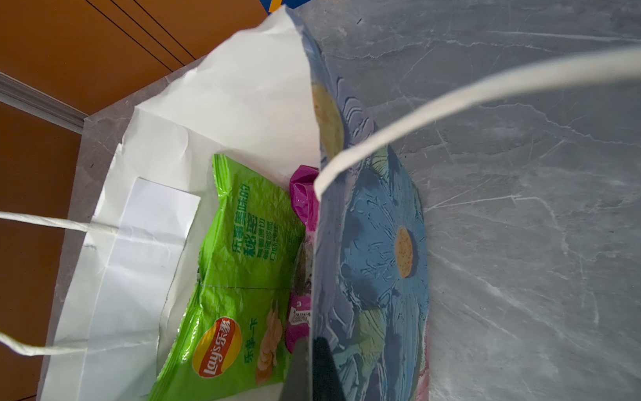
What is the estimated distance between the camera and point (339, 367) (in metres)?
0.097

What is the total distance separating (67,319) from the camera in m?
0.167

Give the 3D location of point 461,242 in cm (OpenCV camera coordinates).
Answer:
(16.2, 4.5, 31.0)

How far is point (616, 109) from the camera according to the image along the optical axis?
28.8 cm

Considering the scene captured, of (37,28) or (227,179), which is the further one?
(37,28)

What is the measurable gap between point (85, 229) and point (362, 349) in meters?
0.201

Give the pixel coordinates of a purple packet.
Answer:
[302,193]

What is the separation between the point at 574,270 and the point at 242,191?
326mm

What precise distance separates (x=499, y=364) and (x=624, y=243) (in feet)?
0.524

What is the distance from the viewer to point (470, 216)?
1.026ft

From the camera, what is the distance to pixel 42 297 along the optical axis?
56.4cm

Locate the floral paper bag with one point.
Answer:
(384,258)

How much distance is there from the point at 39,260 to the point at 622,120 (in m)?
1.014

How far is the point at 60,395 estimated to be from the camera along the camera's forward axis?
156 mm

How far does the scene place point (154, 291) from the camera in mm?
186

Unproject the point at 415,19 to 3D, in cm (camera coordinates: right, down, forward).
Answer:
(14.1, -25.3, 40.0)

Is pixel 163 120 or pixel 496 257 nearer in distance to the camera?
pixel 163 120

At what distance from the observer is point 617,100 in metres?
0.289

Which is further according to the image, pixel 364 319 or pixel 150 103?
pixel 150 103
